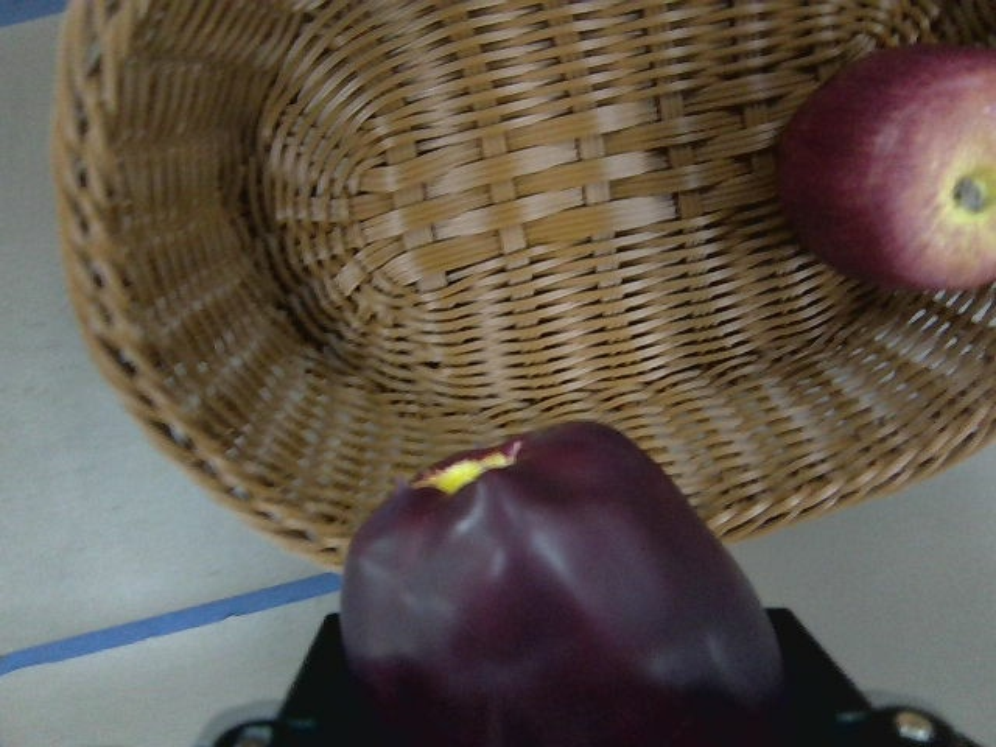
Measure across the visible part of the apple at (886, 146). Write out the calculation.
Real size ≈ 7.4 cm
Opposite edges: (886, 49), (886, 287)
Size in the image = 287 - 49 = 238 px
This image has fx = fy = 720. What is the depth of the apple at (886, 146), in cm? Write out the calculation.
Distance from the camera = focal length * real size / size in the image = 720 * 7.4 / 238 = 22.4 cm
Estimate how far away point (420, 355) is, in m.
0.275
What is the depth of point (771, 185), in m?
0.273
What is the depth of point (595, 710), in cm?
13.7
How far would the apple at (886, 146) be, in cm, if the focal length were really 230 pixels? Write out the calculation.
Distance from the camera = focal length * real size / size in the image = 230 * 7.4 / 238 = 7.2 cm
